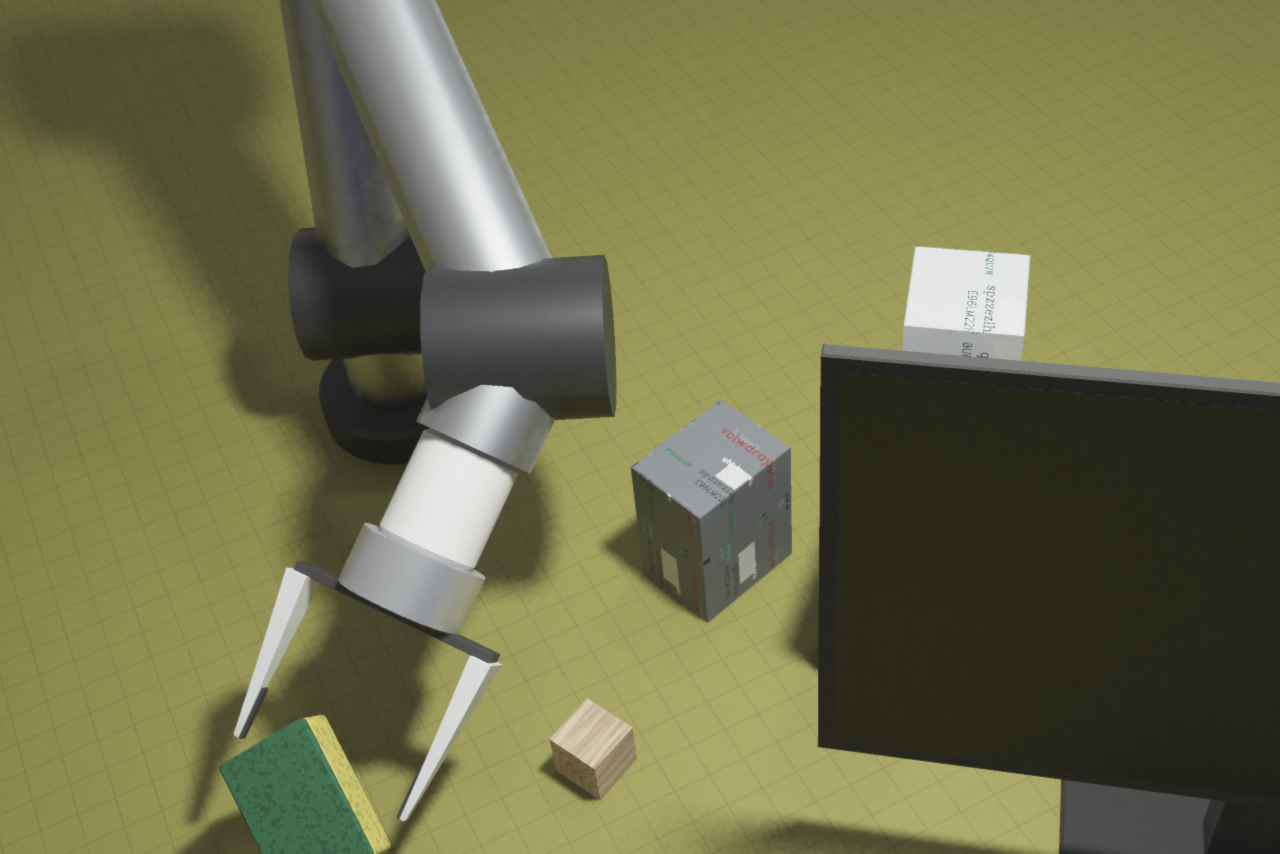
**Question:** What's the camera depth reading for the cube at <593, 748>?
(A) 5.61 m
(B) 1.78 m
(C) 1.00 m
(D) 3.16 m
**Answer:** C

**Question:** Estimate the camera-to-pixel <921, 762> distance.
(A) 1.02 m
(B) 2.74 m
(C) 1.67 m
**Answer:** A

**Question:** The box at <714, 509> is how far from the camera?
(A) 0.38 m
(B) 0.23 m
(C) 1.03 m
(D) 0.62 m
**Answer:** C

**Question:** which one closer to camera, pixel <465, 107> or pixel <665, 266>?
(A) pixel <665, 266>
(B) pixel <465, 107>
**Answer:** B

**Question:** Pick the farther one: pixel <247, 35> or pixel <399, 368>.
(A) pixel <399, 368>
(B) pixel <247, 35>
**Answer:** B

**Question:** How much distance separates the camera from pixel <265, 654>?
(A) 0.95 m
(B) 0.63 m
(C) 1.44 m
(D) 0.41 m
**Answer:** A

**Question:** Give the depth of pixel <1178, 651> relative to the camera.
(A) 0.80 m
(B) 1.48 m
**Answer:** A

